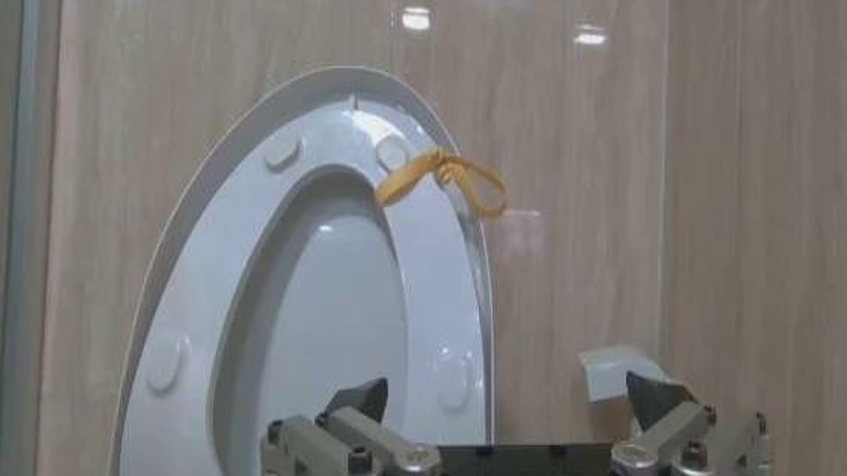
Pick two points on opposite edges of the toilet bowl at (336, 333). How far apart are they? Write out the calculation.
Actual size ≈ 37.4 cm
Opposite edges: (134, 333), (490, 333)
Apparent size = 490 − 134 = 356 px
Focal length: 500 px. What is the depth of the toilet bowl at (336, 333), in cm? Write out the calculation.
Distance from the camera = focal length × actual size / apparent size = 500 × 37.4 / 356 = 52.5 cm
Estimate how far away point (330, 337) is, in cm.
57.2
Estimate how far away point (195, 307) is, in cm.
51.9
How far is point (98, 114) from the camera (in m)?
0.72
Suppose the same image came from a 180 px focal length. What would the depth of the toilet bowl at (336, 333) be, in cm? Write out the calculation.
Distance from the camera = focal length × actual size / apparent size = 180 × 37.4 / 356 = 18.9 cm
